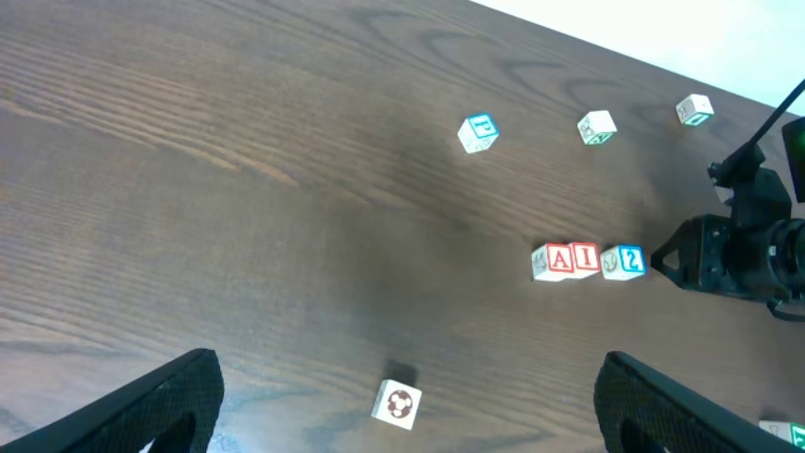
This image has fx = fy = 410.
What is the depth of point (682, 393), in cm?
7.2
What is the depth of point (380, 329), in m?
0.37
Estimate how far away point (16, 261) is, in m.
0.33
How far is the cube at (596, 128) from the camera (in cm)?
50.9
